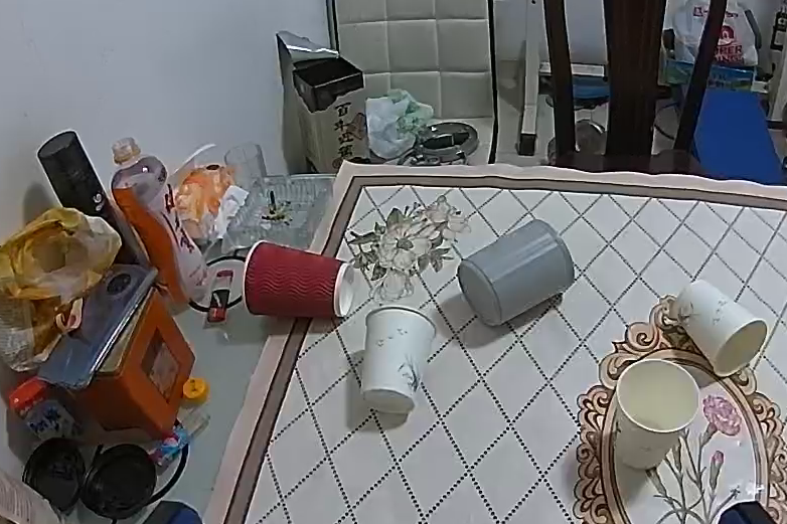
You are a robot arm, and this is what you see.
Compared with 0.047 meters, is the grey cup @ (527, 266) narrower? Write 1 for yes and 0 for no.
0
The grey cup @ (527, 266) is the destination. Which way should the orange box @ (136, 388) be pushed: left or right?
Right.
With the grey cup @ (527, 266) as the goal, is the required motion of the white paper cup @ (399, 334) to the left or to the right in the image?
Right.
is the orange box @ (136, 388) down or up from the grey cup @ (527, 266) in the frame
Down.
